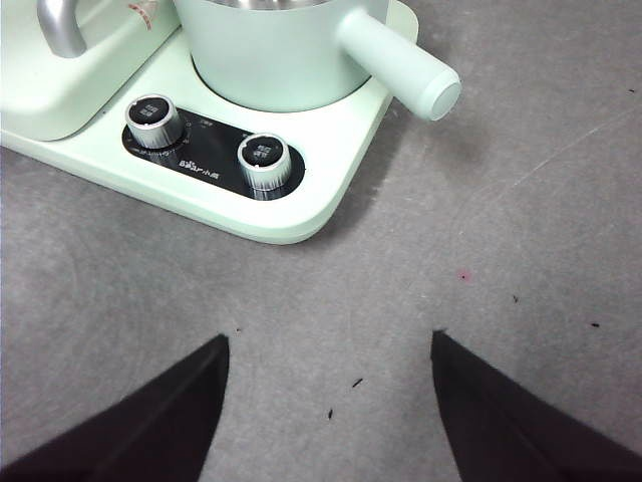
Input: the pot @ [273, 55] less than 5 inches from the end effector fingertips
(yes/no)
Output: no
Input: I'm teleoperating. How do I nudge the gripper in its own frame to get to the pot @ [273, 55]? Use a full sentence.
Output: In the gripper frame, the offset from the fingertips to the pot @ [273, 55] is 1.4 inches left, 3.0 inches up and 8.2 inches forward.
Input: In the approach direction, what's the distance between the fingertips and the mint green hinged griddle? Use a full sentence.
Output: Only counting the approach direction, the mint green hinged griddle is forward of the fingertip plane by 8.9 inches.
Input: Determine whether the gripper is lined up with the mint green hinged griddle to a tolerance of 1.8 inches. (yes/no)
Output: no
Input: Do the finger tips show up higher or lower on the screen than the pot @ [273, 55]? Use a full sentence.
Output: In the photo, the finger tips appear lower than the pot @ [273, 55].
